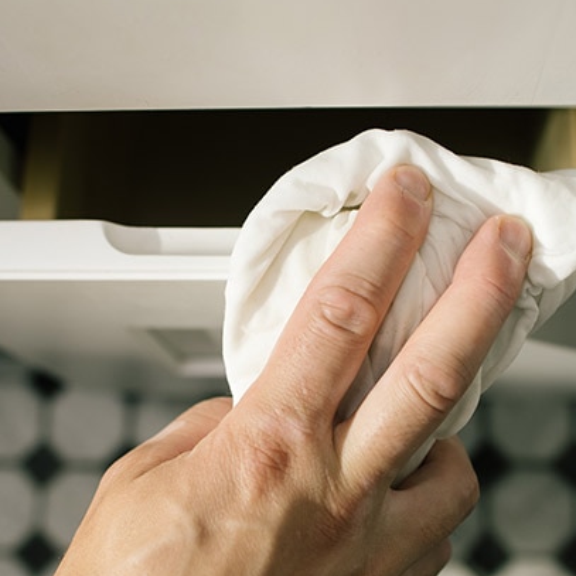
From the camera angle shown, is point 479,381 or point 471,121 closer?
point 479,381

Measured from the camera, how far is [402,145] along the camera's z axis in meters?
0.34

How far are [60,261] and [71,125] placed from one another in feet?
0.52

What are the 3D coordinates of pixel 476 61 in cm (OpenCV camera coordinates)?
(7, -9, 33)

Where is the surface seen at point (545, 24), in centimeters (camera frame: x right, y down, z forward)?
(9, -10, 31)

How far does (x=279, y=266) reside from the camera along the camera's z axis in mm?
357

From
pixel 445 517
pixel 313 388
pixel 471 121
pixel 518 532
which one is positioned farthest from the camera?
pixel 518 532

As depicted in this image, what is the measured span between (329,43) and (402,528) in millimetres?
208

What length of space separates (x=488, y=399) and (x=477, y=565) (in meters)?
0.16

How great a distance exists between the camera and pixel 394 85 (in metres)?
0.35

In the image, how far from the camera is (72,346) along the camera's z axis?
59 centimetres

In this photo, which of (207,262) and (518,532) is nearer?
(207,262)

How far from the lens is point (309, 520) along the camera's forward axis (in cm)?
33

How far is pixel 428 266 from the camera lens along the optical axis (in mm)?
343

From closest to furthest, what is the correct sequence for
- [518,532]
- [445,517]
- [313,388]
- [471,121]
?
[313,388], [445,517], [471,121], [518,532]

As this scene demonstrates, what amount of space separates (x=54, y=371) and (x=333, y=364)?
0.47 meters

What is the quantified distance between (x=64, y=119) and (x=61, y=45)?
0.19 meters

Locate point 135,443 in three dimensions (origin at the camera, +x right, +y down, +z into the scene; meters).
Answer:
(-0.16, 0.16, 0.85)

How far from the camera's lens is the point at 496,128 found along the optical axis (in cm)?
63

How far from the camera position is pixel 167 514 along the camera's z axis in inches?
13.0

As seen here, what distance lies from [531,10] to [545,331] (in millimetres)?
224

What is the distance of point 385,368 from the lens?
35cm
